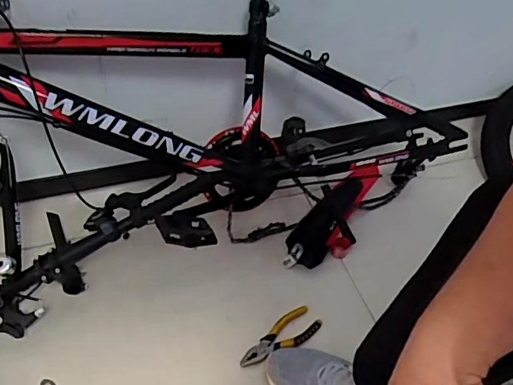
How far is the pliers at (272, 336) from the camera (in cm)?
86.7
